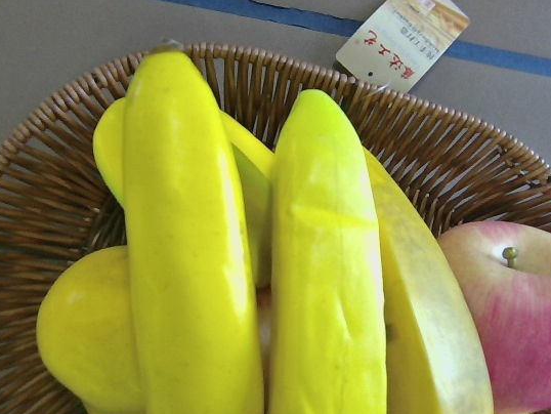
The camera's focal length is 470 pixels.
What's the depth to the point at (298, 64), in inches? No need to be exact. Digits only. 8
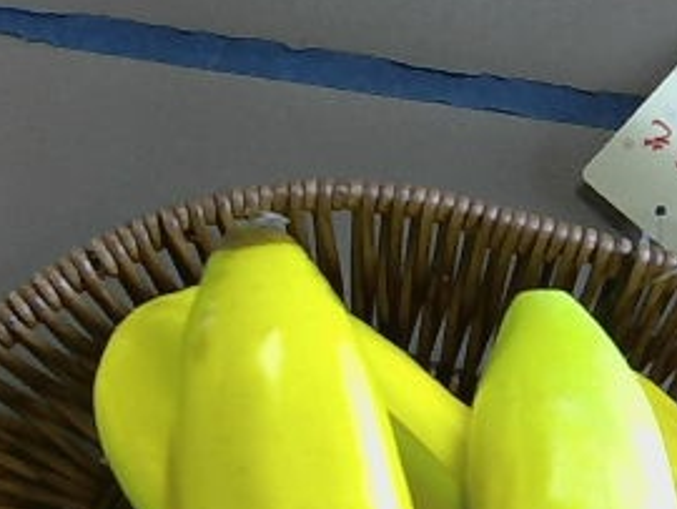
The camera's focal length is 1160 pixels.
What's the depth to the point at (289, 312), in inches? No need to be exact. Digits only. 8
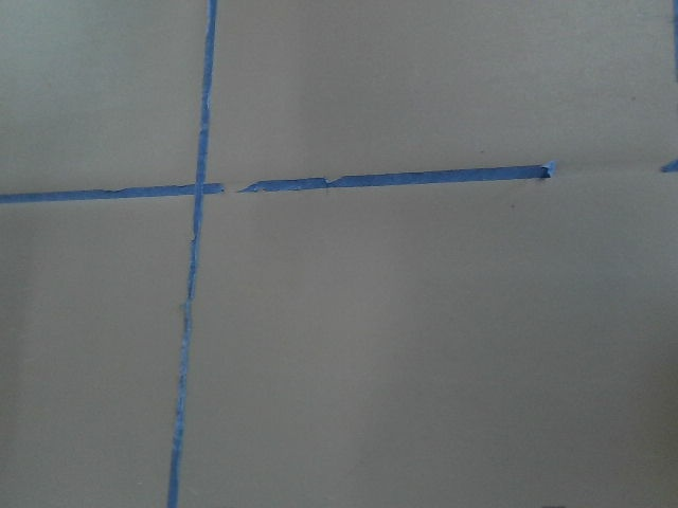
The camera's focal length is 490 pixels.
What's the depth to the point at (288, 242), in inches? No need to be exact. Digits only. 17
